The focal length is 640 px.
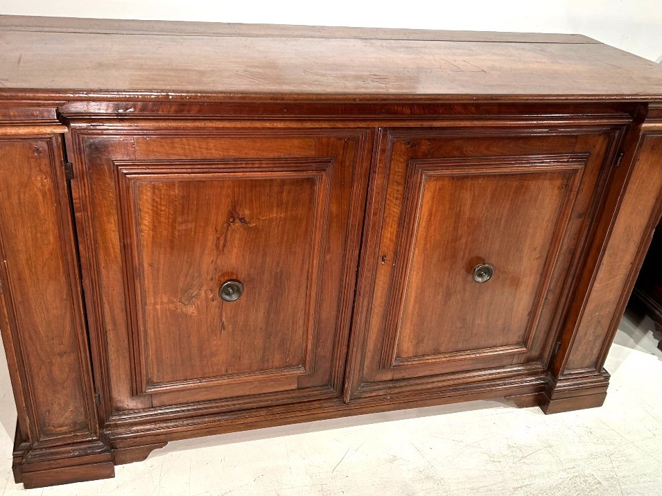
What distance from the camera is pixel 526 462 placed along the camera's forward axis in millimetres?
1790

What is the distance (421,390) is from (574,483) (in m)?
0.47

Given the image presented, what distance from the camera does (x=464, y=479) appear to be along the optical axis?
1.72m

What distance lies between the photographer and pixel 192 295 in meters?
1.49

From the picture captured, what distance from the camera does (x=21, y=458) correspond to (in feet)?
5.11

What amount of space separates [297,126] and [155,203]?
0.34 m

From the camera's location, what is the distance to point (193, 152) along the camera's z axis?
130 centimetres

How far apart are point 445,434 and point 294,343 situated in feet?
1.83

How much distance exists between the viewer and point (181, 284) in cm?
146

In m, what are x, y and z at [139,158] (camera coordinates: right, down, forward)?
(-0.38, -0.18, 1.28)

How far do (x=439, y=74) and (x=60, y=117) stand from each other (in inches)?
32.0

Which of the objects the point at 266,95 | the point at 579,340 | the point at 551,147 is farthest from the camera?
the point at 579,340

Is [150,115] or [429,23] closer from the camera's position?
[150,115]

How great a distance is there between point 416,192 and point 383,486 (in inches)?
30.8

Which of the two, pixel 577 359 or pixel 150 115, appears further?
pixel 577 359

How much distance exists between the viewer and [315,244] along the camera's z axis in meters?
1.50

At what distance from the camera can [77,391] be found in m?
1.51

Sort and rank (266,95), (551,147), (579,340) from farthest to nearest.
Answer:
(579,340) → (551,147) → (266,95)

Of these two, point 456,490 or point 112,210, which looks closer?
point 112,210

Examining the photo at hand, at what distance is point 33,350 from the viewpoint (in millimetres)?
1430

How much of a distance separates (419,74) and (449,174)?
0.24 meters

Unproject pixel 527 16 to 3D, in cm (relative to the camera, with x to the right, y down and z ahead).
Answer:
(60, -70, 195)

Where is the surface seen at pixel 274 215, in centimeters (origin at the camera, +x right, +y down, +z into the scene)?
(-13, -7, 143)
